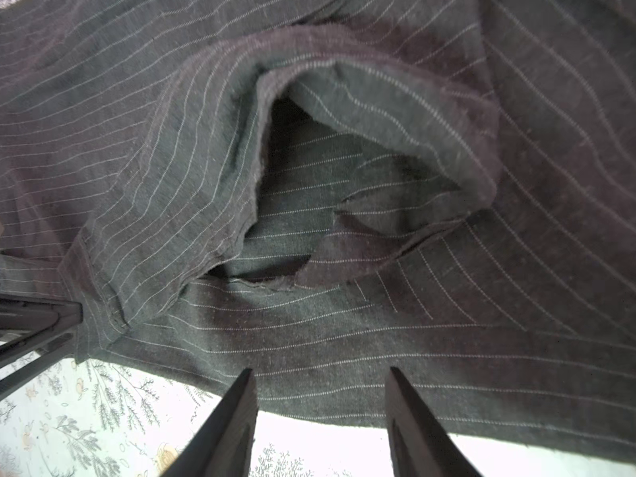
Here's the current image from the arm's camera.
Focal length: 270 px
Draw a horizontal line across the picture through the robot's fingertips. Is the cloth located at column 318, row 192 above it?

yes

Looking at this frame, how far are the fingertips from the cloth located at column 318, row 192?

8.9 centimetres

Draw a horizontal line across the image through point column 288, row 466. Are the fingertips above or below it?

above

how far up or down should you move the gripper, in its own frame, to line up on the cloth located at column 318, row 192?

up: 3.9 centimetres

